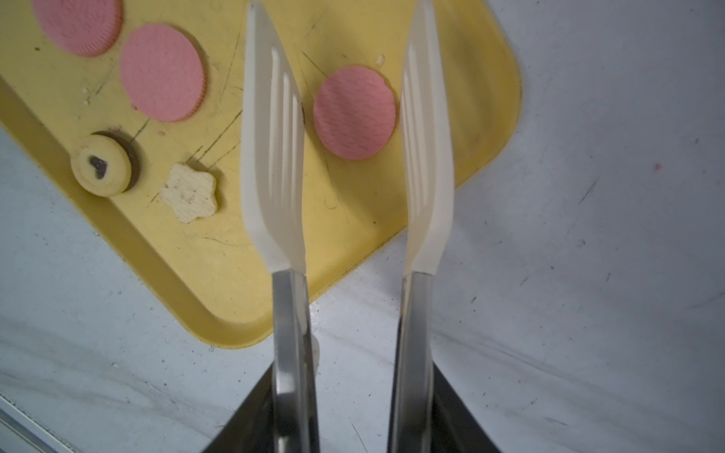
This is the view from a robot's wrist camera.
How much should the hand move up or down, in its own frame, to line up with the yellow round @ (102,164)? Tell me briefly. It's 5.5 cm up in the gripper's frame.
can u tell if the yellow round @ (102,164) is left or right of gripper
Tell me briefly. Left, no doubt.
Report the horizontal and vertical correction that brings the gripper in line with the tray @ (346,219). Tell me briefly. Jog 0.5 cm left and 2.6 cm up.
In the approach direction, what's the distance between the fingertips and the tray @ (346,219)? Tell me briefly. The tray @ (346,219) is 7.1 cm ahead.
